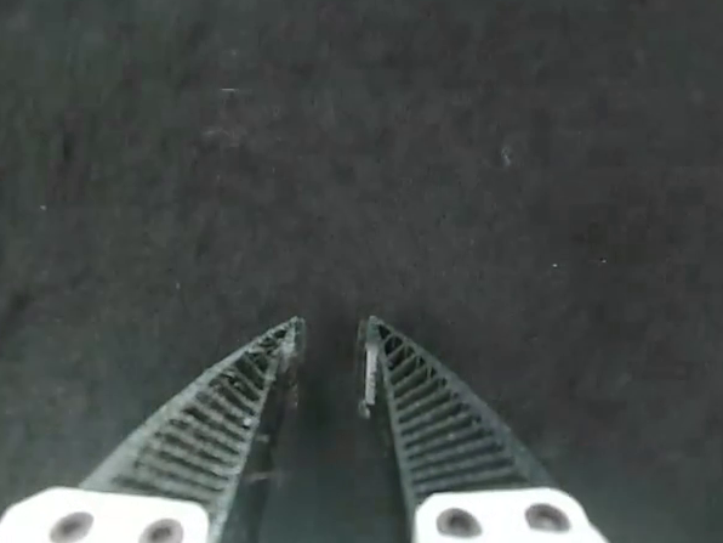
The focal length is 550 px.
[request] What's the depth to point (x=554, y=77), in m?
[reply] About 0.150 m.
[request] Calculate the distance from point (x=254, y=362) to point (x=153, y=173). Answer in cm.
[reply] Around 5.3 cm, point to point.
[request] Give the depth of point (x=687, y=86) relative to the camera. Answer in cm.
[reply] About 15.7 cm from the camera.
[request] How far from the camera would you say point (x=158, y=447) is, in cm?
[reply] Looks like 8.9 cm.
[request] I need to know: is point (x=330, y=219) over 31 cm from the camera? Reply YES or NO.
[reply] NO.
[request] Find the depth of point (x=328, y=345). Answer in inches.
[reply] Its depth is about 5.2 in.
